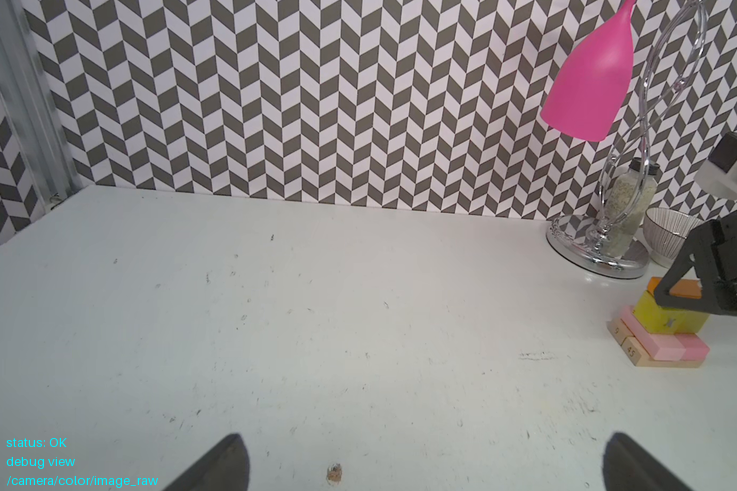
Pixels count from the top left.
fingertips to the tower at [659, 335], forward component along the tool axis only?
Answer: 8.7 inches
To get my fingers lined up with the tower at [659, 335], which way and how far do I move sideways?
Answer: 9.5 inches to the right
